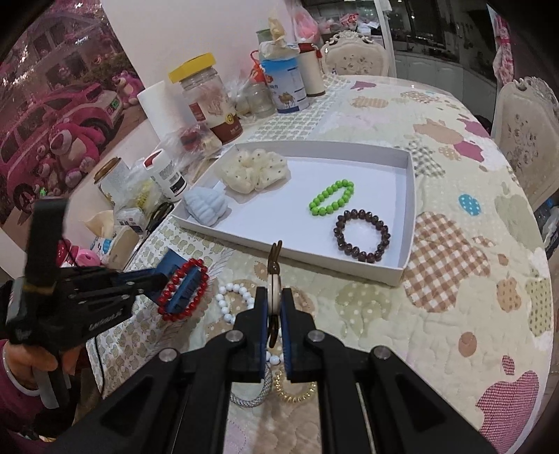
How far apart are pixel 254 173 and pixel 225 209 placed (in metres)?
0.071

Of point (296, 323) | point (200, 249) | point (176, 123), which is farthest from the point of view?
point (176, 123)

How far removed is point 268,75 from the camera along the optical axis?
0.453 m

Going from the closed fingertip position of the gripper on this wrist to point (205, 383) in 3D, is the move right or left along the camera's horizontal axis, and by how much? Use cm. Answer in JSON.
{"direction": "left", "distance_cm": 2.1}

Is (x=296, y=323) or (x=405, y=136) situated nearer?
(x=296, y=323)

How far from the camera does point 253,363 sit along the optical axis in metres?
0.068

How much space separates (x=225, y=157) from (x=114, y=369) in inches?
16.86

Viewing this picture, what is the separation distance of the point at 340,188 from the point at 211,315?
0.237 m

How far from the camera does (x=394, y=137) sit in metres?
0.333

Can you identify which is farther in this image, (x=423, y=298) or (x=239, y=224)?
(x=239, y=224)

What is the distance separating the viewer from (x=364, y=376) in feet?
0.200

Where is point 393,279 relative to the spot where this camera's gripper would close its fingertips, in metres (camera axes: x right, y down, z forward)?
(0.117, 0.002, 0.046)

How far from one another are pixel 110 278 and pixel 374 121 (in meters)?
0.543

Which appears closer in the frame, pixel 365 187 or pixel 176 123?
pixel 365 187

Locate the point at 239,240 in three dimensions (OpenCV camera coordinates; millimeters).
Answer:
(-36, 2, 257)

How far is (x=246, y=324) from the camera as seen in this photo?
8.8cm

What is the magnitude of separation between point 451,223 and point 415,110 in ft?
1.303

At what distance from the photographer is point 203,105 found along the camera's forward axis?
434mm

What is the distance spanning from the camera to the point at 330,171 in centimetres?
31.5

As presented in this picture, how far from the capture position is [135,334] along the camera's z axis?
0.239m

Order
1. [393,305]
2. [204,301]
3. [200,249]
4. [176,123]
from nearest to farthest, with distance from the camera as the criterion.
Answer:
[393,305] < [204,301] < [200,249] < [176,123]

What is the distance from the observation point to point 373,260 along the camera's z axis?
7.96 inches

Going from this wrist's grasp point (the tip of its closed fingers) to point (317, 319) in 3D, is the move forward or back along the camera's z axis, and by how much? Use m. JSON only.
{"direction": "forward", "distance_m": 0.064}

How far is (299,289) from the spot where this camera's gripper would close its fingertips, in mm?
96

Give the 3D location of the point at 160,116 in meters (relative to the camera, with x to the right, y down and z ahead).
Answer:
(-0.272, -0.305, 0.420)

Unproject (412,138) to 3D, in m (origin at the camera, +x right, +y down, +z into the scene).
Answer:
(0.279, -0.196, 0.316)
